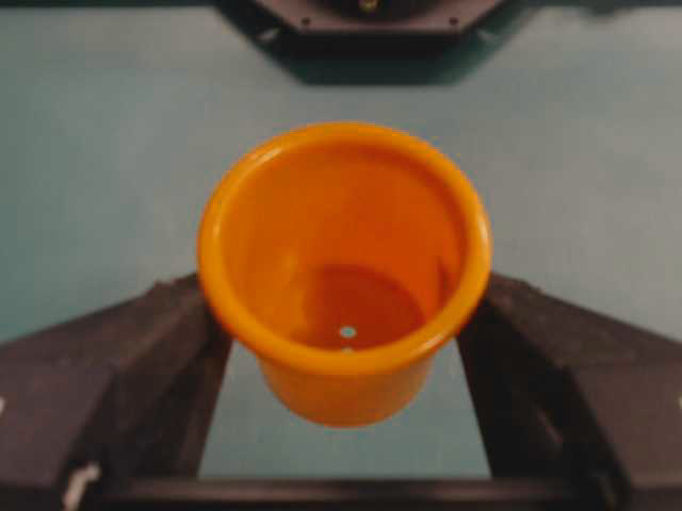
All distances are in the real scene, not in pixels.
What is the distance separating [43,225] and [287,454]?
5.37 inches

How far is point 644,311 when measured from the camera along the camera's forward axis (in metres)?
0.246

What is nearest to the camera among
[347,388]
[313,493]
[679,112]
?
[313,493]

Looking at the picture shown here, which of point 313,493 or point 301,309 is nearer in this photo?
point 313,493

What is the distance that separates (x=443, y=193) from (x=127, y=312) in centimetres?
6.3

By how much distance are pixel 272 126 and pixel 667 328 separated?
176 mm

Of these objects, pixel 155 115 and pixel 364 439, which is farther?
pixel 155 115

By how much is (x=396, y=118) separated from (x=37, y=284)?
0.162 metres

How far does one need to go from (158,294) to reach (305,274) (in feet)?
0.158

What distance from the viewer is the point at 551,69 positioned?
0.306 metres

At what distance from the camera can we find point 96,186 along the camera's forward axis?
0.923 feet

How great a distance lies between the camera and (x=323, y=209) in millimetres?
150

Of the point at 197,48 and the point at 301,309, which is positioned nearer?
the point at 301,309

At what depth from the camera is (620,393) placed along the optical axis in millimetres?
78

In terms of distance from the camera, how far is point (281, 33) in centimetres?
31.9

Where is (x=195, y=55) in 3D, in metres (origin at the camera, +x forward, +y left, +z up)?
(0.319, 0.063, 0.092)

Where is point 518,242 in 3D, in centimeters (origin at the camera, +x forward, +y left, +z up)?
(26.2, -7.3, 0.3)

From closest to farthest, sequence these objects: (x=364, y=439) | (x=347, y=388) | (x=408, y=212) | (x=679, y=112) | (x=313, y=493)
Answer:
(x=313, y=493), (x=347, y=388), (x=408, y=212), (x=364, y=439), (x=679, y=112)

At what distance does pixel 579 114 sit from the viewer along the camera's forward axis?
292 mm

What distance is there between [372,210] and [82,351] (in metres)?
0.077

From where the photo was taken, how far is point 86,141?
0.295m

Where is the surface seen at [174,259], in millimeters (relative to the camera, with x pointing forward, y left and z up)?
(262, 60, -3)

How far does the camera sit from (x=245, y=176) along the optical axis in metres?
0.131
